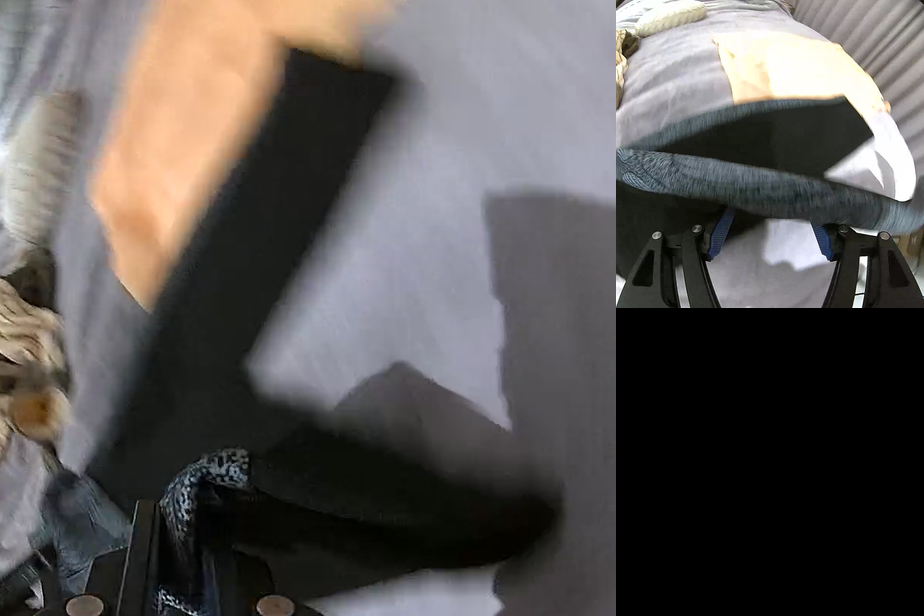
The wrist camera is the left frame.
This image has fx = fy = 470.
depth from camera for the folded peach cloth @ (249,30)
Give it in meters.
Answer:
approx. 0.350 m
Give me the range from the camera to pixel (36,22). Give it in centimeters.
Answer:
approx. 104.8 cm
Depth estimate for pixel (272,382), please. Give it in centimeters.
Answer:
approx. 27.8 cm
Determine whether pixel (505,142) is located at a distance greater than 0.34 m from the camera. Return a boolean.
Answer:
false
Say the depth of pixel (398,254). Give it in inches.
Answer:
approx. 8.9 in
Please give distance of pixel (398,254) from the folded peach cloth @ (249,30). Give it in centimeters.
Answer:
approx. 25.7 cm
